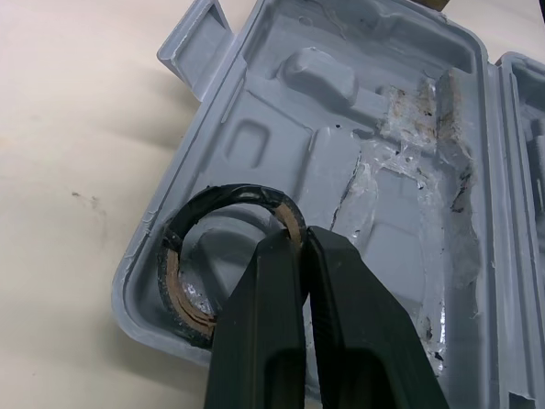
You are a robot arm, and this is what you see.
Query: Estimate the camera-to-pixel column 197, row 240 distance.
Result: 0.112 m
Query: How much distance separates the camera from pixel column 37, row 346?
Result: 0.101 m
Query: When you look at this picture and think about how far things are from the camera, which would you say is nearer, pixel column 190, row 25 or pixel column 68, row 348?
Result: pixel column 68, row 348
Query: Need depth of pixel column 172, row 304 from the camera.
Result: 0.093 m
